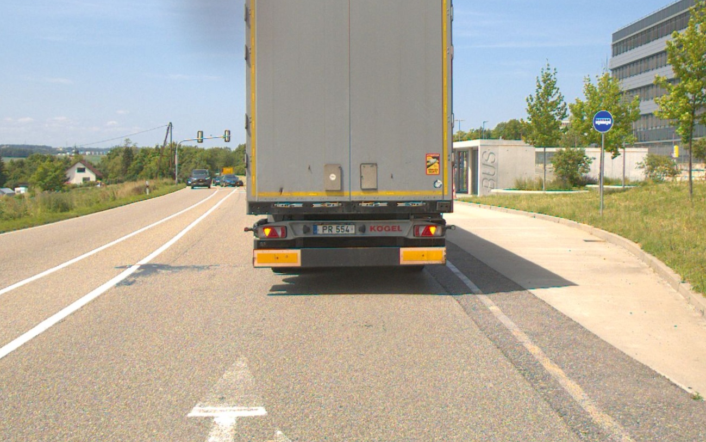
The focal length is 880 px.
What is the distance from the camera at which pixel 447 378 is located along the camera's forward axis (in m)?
6.60

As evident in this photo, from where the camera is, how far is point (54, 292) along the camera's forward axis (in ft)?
37.6

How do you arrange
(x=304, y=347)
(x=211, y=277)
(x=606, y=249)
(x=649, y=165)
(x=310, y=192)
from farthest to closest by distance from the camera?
1. (x=649, y=165)
2. (x=606, y=249)
3. (x=211, y=277)
4. (x=310, y=192)
5. (x=304, y=347)

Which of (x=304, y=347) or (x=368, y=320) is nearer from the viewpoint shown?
(x=304, y=347)

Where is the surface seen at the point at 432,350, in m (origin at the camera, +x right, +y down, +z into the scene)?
(0.69, 1.06, 7.58)

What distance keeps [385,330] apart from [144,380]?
8.61 ft

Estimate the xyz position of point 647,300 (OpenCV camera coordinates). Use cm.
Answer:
(353, 90, 1047)

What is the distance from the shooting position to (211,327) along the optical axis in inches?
346

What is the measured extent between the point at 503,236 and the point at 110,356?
1442 centimetres

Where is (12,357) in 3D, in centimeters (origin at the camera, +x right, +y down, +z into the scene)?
(-282, 107, 743)

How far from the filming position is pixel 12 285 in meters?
12.3

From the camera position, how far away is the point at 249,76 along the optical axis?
10.0 m

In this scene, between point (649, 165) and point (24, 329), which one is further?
point (649, 165)

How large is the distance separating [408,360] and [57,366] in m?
2.80

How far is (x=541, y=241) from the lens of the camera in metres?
19.0

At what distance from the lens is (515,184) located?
145 feet

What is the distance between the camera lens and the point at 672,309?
9674 mm

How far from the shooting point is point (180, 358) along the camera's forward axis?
24.2 feet

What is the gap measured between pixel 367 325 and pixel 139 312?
260 centimetres

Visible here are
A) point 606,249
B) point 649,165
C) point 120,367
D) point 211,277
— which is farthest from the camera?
point 649,165

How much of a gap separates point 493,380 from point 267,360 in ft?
6.21

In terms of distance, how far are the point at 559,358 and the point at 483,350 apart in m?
0.65

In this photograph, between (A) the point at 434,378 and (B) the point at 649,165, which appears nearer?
(A) the point at 434,378
